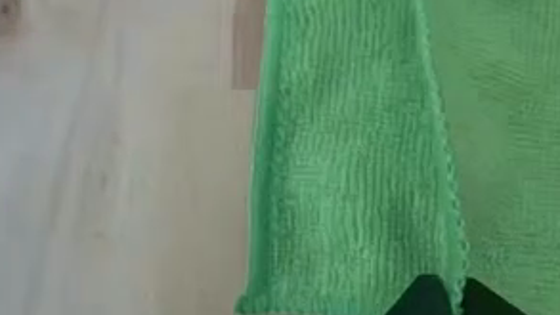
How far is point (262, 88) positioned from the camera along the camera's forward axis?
153mm

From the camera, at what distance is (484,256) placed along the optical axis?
0.134 meters

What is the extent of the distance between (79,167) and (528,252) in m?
0.111

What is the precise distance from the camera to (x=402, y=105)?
145 mm

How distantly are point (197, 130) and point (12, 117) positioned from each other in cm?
4.8

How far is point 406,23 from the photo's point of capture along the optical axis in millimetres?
148

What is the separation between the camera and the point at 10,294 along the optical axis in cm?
16.2

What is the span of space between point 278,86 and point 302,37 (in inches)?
0.53

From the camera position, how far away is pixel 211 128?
159 millimetres

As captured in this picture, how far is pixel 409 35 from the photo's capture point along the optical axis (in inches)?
5.81

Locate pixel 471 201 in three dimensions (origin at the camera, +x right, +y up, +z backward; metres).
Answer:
(0.044, -0.010, -0.137)

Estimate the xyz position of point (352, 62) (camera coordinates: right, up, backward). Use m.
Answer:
(0.018, 0.023, -0.150)

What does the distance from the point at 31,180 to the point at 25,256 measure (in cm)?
1.9

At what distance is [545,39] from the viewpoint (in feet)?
0.461

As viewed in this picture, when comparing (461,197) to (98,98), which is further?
(98,98)

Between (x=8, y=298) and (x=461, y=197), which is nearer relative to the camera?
(x=461, y=197)

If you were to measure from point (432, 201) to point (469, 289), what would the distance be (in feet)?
0.153

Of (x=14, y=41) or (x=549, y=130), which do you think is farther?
(x=14, y=41)

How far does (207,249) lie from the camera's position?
0.504 feet

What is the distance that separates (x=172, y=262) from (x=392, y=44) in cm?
7.5

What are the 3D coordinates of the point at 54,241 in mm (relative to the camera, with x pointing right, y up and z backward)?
(-54, -21, -162)
